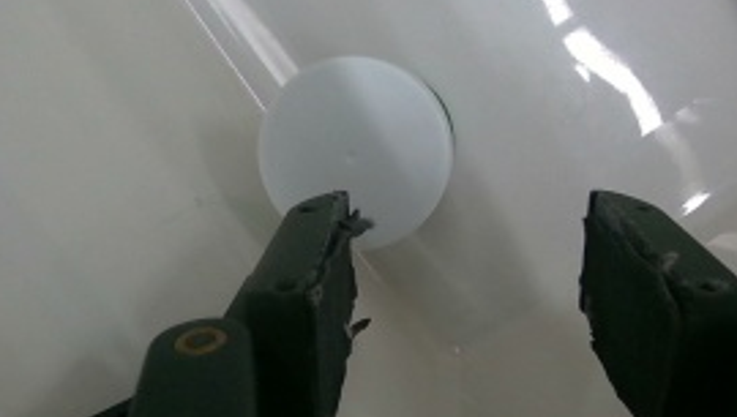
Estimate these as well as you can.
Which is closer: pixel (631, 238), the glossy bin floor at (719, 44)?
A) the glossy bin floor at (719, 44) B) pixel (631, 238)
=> B
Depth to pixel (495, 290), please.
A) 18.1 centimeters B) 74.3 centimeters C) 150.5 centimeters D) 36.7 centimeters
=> A
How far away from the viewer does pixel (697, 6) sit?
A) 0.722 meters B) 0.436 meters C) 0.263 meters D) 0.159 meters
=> D
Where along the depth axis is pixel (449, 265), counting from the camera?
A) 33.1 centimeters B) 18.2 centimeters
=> B
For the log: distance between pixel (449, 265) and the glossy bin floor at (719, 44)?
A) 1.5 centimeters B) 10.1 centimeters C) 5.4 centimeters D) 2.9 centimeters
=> B
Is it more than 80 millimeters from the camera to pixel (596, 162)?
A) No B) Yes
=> B
